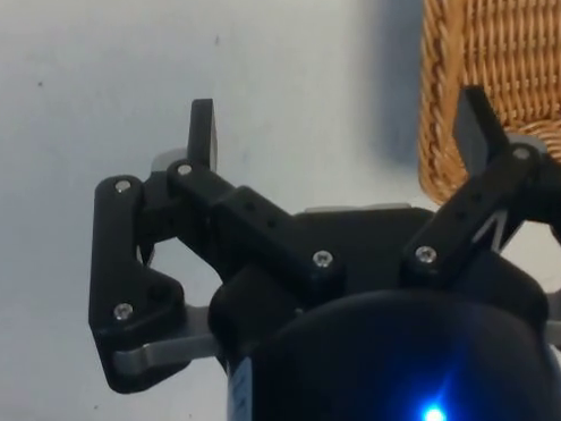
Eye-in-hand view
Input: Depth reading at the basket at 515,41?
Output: Approximately 16 inches.
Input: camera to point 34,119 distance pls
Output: It's about 17 inches away.
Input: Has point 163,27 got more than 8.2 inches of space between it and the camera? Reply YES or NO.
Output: YES
